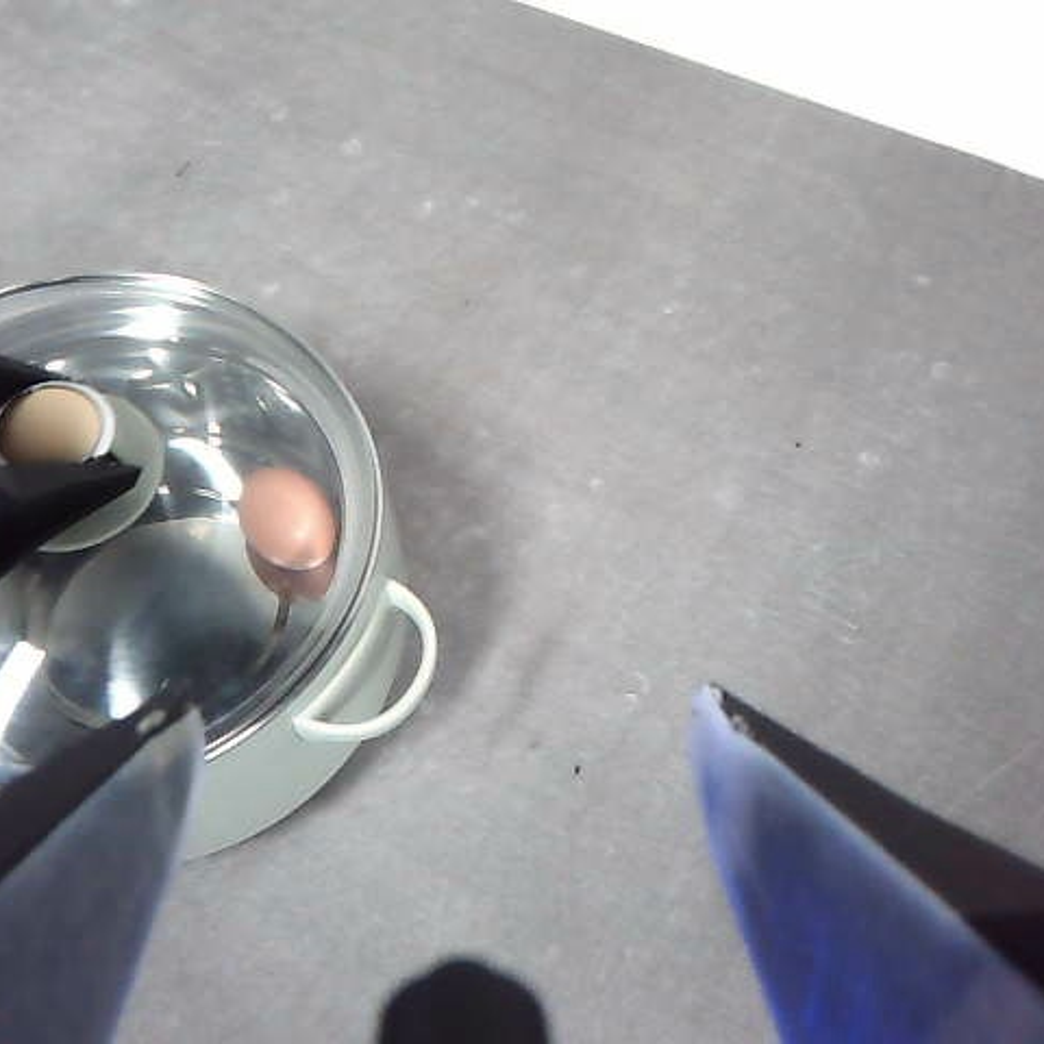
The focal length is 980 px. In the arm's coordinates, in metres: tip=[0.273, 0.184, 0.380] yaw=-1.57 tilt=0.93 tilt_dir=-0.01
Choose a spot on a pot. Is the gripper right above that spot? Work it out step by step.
Pot: at (259, 794)
Where the gripper would land: (422, 1002)
Gap right in the image ≈ -0.071 m
Gap up in the image ≈ 0.070 m
Image right, in the arm's axes = (cos(yaw), sin(yaw)) = (cos(-1.57), sin(-1.57)) = (0.001, -1.000)
Image up, in the arm's axes = (-sin(yaw), cos(yaw)) = (1.000, 0.001)
Move = gap right × image right + gap up × image up = -0.071 × (0.001, -1.000) + 0.070 × (1.000, 0.001) = (0.070, 0.071) m
New position = tip + move = (0.273, 0.184) + (0.070, 0.071) = (0.343, 0.255) m
Distance to move = √(0.070² + 0.071²) = 0.100 m
Lined up (within 0.02 m)? 0.100 ≥ 0.02, so no
